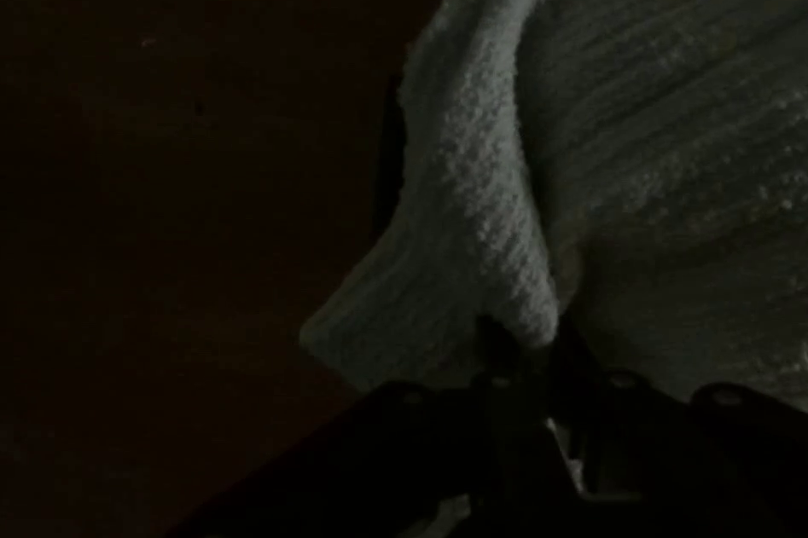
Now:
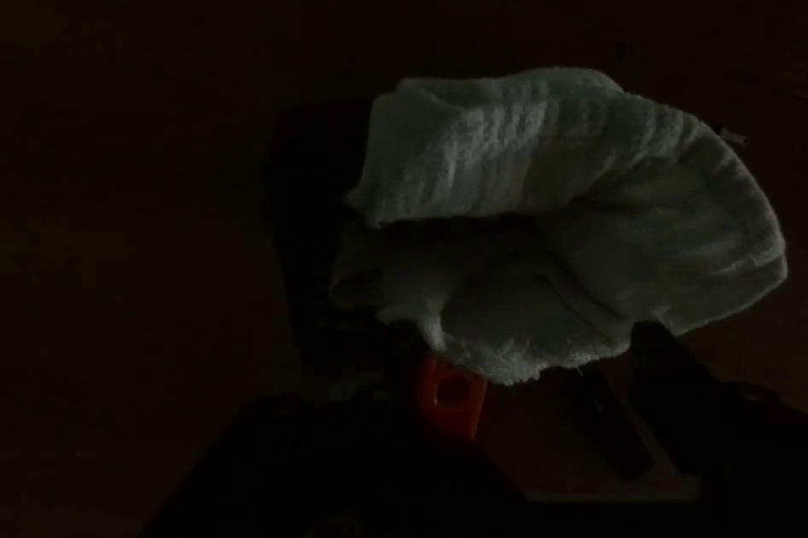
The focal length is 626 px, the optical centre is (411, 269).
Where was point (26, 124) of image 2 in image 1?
[245, 217]
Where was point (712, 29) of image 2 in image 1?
out of view
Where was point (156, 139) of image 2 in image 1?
[352, 214]
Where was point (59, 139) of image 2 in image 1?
[271, 227]
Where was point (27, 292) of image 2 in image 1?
[256, 374]
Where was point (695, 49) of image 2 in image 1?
out of view
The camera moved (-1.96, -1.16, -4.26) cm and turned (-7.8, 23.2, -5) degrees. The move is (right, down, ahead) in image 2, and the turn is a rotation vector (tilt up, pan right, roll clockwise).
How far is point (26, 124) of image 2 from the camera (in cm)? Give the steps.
Same point in image 1: (245, 217)
Lens distortion: small
With the camera's turn undone = (245, 217) rotated by (7.8, -23.2, 5) degrees = (-77, 75)
Parallax in x = -77 - 26 = -103 px
Pixels from centre = -77 - 411 = -488 px
Depth = (focal length * move right - pixels from centre * move ahead) / parallax = (626 * (-1.96) - (-488) * (-4.26)) / (-103) = (-1226.96 - 2078.88) / (-103) = -3305.84 / (-103) = 32.1 cm
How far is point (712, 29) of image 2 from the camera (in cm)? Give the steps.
Same point in image 1: out of view, so can't triangulate
Estimated depth ~ 34.2 cm
